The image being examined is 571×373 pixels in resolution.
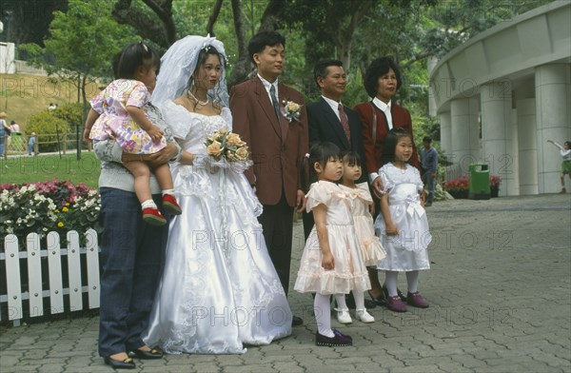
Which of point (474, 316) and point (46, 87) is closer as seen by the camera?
point (474, 316)

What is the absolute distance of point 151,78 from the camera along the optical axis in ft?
17.0

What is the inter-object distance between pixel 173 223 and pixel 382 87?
8.95 ft

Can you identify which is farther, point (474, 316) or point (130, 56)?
point (474, 316)

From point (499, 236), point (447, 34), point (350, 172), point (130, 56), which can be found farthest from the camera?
point (447, 34)

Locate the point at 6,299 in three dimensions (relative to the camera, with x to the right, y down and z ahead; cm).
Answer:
(-251, 101, 641)

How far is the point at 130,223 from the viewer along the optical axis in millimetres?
5000

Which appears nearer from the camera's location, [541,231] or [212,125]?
[212,125]

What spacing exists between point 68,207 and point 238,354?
289 cm

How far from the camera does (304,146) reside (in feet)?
20.8

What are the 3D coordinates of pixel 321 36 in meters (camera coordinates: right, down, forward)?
(1.15, -4.83, 22.97)

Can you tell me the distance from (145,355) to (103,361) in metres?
0.30

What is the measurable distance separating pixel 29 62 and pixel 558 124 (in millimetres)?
22900

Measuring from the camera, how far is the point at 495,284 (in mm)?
8086

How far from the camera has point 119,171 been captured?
5.03 meters

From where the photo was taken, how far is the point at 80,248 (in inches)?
267

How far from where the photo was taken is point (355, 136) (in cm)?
692

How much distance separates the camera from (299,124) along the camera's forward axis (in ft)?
20.9

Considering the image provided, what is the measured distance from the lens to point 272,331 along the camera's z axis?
5566 mm

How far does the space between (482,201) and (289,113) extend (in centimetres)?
1893

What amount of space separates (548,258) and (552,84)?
1666cm

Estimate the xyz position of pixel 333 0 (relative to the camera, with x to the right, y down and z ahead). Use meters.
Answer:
(1.40, -5.43, 20.80)

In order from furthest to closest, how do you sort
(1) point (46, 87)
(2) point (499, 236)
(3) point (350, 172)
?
(1) point (46, 87), (2) point (499, 236), (3) point (350, 172)
